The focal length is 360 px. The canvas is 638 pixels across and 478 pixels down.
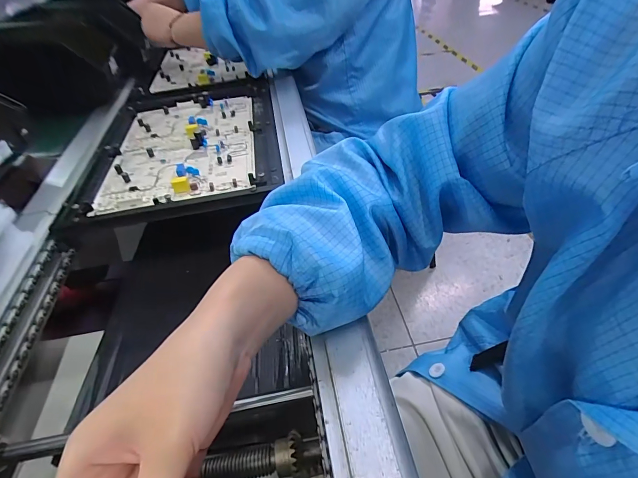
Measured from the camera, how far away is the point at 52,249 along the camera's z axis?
1.291 feet

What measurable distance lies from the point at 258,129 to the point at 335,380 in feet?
1.28

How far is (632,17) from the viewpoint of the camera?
0.16m

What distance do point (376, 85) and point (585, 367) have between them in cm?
62.7

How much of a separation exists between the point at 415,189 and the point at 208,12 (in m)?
0.51

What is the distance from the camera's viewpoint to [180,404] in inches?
6.32

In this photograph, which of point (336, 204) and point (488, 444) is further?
point (488, 444)

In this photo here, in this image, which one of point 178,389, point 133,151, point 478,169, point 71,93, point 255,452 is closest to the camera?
point 178,389

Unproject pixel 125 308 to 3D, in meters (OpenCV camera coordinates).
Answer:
(-0.236, 0.084, 0.435)

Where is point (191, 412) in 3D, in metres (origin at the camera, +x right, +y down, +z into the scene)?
(-0.057, 0.078, 0.161)

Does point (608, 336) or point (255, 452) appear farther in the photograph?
point (255, 452)

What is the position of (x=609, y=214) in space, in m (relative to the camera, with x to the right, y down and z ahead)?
(0.135, -0.011, 0.165)

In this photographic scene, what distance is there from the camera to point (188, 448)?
15.5 cm

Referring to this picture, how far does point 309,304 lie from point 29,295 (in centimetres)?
29.7

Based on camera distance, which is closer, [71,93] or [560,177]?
[560,177]

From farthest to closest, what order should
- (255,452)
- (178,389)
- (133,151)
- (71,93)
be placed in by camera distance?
1. (71,93)
2. (133,151)
3. (255,452)
4. (178,389)

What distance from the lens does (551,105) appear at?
18.3 centimetres

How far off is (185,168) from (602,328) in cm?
43.4

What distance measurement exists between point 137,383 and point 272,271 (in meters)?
0.10

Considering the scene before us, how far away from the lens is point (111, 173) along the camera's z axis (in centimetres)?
46.7

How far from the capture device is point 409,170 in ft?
0.93

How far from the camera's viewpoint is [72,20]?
64.3 centimetres

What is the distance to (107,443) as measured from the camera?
15.6 cm
